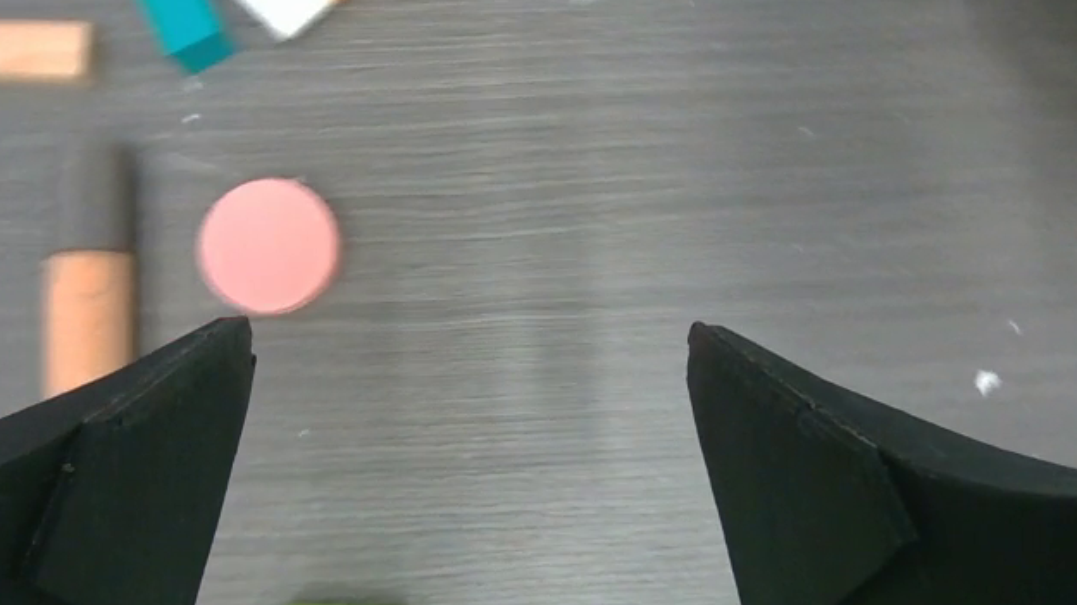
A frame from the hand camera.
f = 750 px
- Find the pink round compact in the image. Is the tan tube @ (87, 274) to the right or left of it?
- Left.
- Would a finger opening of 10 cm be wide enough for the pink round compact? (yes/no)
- Yes.
